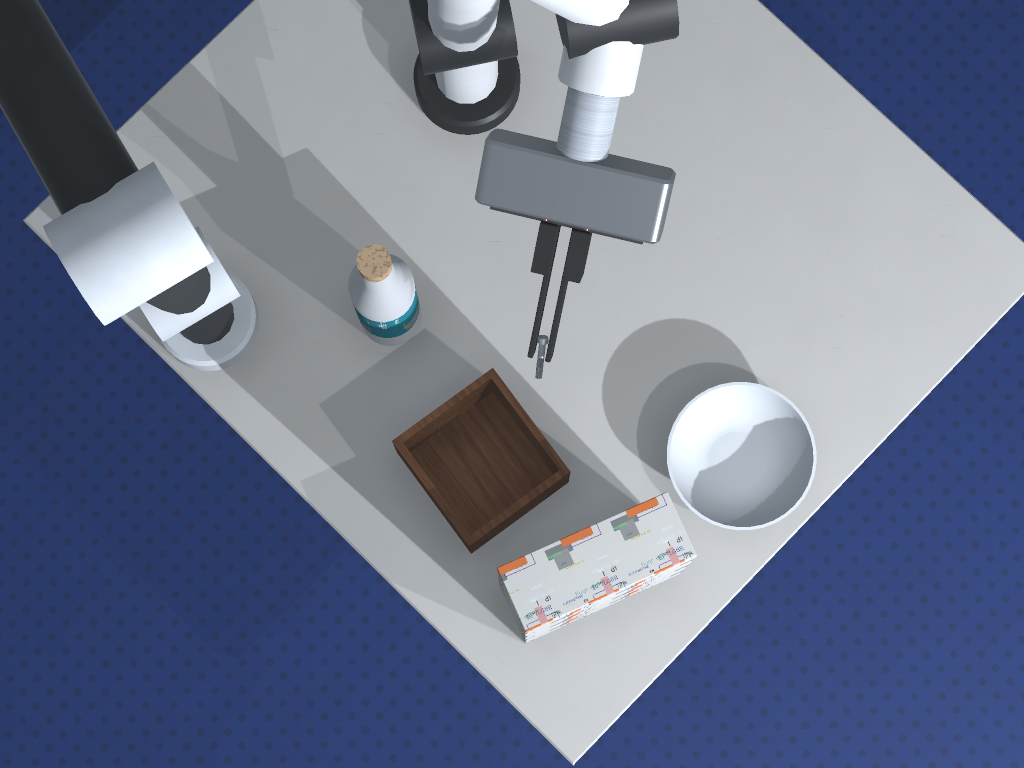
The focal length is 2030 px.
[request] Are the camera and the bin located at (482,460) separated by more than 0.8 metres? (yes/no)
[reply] yes
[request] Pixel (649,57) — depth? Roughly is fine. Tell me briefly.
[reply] Maybe 2.0 metres.
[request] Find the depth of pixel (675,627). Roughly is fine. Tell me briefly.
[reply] 1.9 metres.
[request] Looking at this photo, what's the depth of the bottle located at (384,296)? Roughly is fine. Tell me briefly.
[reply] That's 1.8 metres.
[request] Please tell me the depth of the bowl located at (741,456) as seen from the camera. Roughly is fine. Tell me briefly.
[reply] Somewhere near 2.0 metres.
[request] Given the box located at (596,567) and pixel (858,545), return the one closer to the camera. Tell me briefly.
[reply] Pretty sure it's the box located at (596,567).
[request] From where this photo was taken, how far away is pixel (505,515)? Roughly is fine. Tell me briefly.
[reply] I'd say 1.9 metres.
